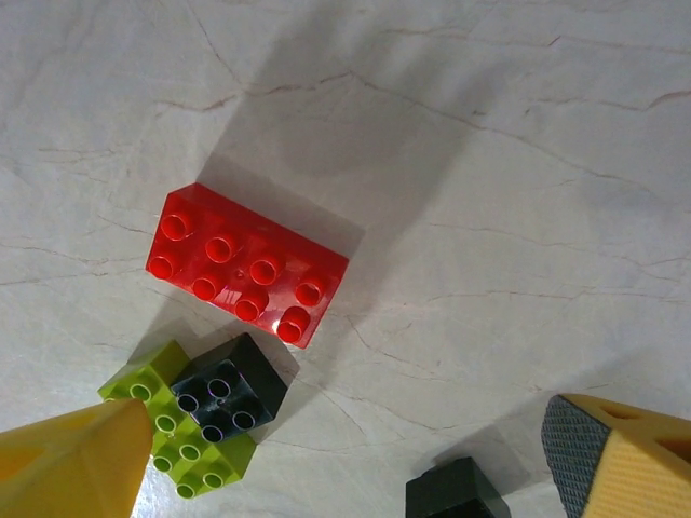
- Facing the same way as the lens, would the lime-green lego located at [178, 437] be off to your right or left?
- left
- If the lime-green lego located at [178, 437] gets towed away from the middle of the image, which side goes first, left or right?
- left
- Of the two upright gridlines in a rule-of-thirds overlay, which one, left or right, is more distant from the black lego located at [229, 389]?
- right
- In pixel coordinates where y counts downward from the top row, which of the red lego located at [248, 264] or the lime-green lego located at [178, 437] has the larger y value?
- the lime-green lego
